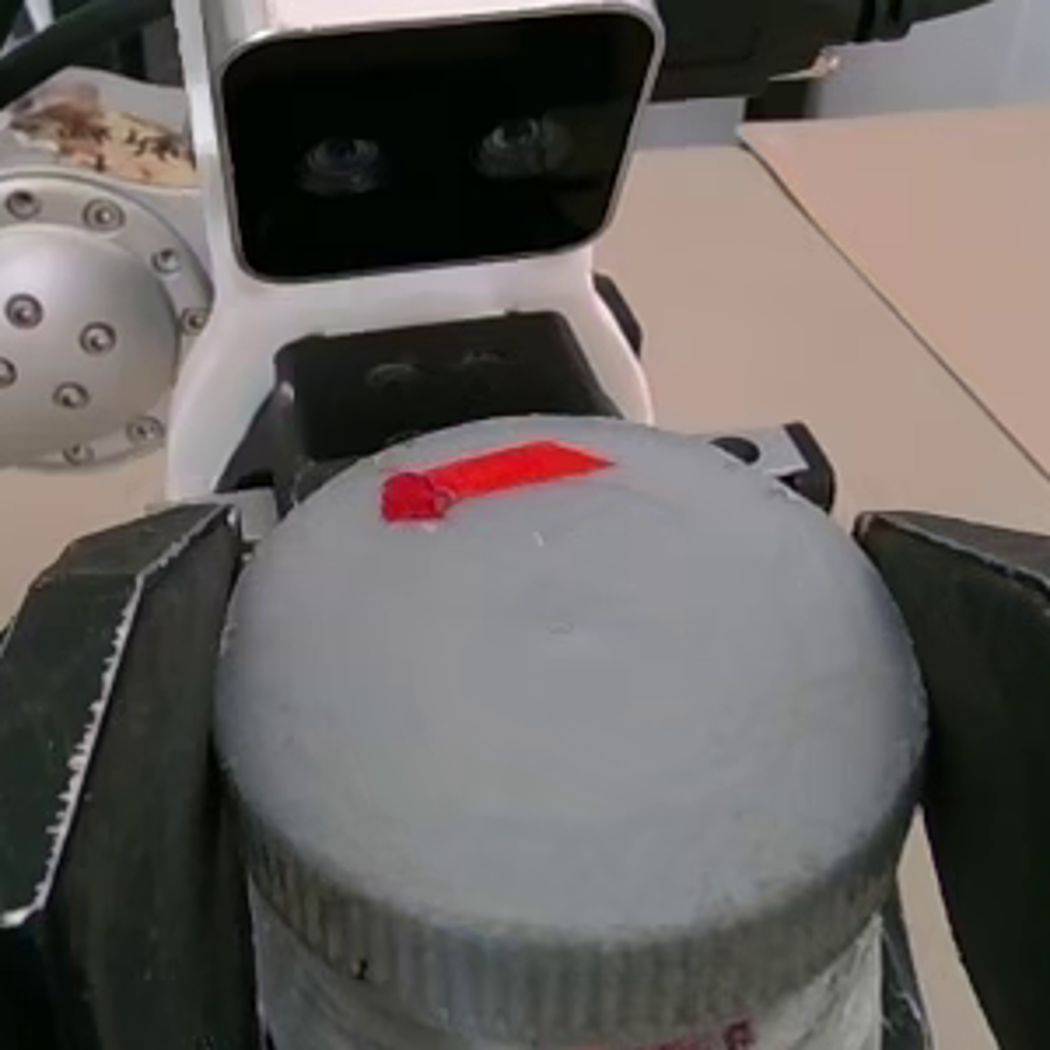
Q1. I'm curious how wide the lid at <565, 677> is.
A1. around 4.3 cm

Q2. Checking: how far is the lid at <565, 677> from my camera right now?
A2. around 8.7 cm

